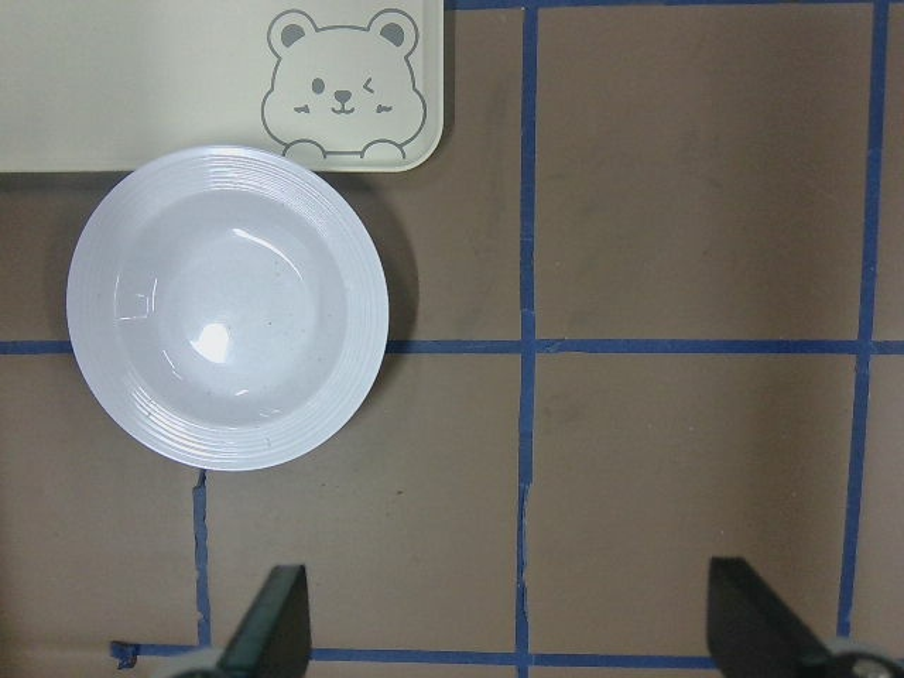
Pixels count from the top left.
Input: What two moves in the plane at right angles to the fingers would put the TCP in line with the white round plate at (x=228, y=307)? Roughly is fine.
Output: 178 mm to the left and 52 mm up
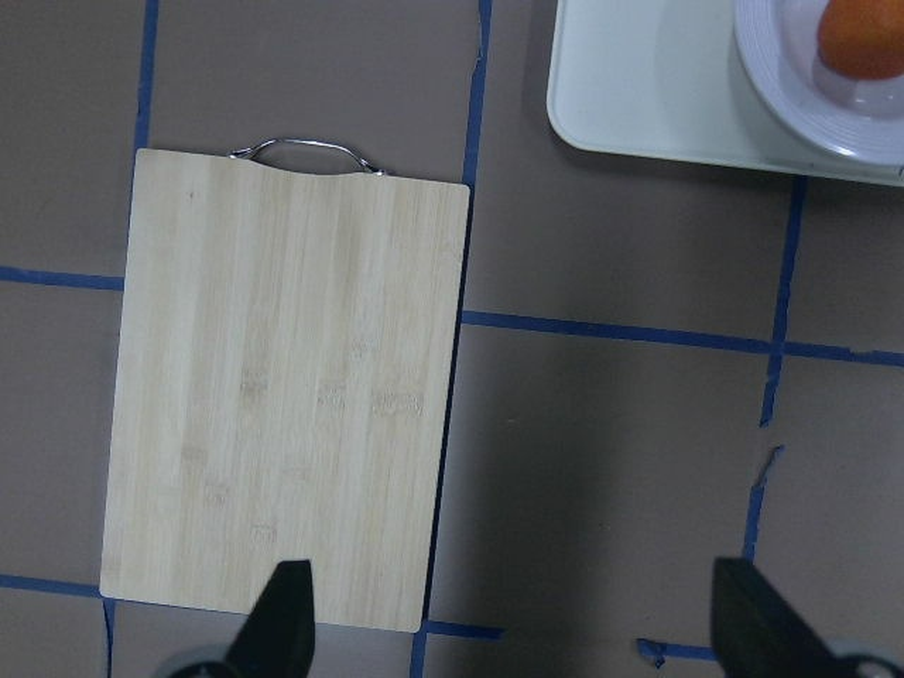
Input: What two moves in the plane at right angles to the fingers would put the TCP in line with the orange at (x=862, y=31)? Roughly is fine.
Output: 249 mm to the right and 228 mm up
